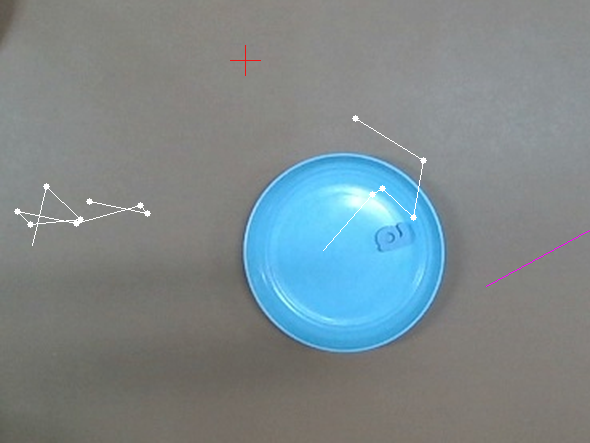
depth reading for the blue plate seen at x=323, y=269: 62.7 centimeters
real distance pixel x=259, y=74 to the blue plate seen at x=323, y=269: 20.4 centimeters
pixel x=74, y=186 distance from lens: 66.6 centimeters
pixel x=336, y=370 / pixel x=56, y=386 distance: 30.0 centimeters
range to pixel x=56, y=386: 68.6 centimeters
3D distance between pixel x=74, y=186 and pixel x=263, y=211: 20.0 centimeters
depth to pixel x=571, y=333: 60.0 centimeters
